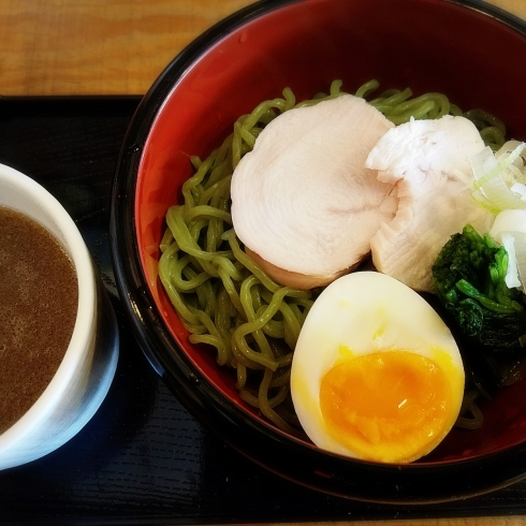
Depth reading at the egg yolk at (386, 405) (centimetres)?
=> 24.6
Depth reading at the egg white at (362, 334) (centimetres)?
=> 25.1
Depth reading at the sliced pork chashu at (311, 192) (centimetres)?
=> 27.9
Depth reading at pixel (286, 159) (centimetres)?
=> 28.3
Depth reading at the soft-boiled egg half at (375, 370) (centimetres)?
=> 24.7
